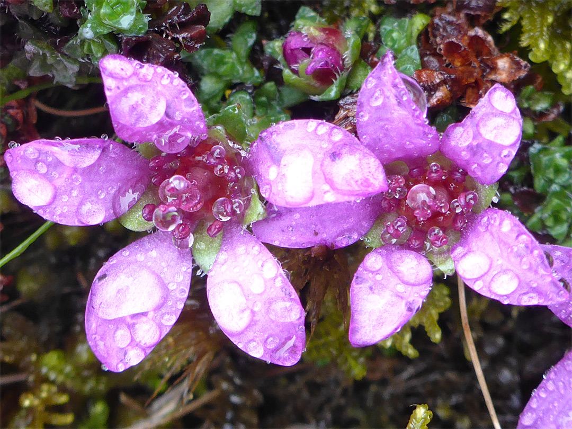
**Depth to the pink petal located at column 77, row 178, please. Give it in m.**
0.040 m.

**Along the viewing direction, how far away is the purple saxifrage flower located at column 176, row 217 (m)?**
0.041 m.

**What distance separates the spot at column 410, row 263 from the camera (m)?**
0.040 m.

**Tell me how far into the scene the spot at column 262, row 207 sits, measured from the camera. Give it in m.**
0.040 m.

**From the camera's point of view, is the spot at column 224, row 238 more than 0.02 m away?**
Yes.

**how far is it the pink petal located at column 77, row 178 to the purple saxifrage flower located at column 176, row 217
Give it in m.**
0.006 m.

**Depth estimate for the spot at column 313, row 225, please. Give it in m.**
0.040 m.

